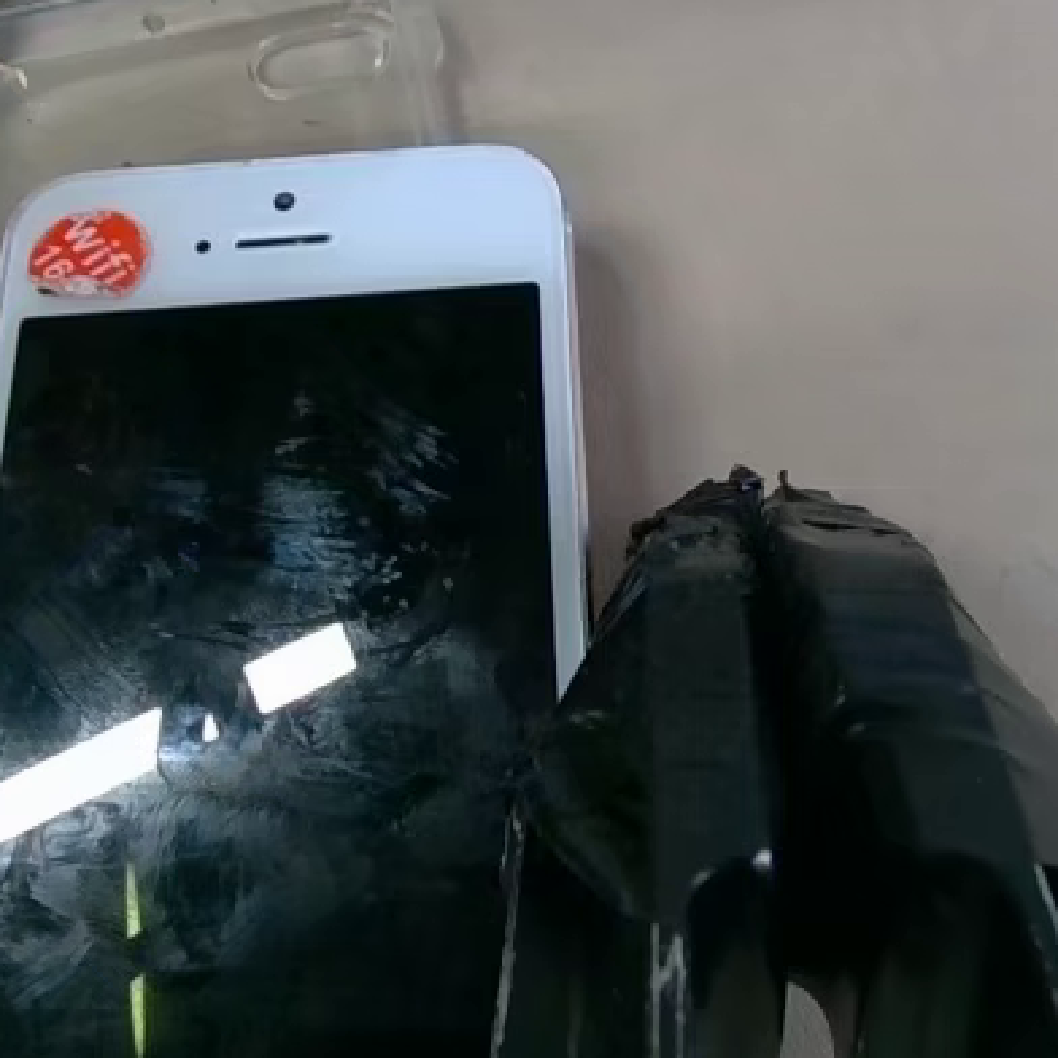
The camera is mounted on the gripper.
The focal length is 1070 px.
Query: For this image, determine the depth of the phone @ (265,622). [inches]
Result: Depth: 3.9 inches.
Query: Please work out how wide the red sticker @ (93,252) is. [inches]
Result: My estimate is 0.5 inches.
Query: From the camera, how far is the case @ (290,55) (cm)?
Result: 13.5 centimetres, roughly.
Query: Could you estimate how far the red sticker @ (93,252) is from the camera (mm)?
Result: Roughly 114 millimetres from the viewpoint.
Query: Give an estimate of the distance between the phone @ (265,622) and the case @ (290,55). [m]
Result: I'd say 0.076 metres.
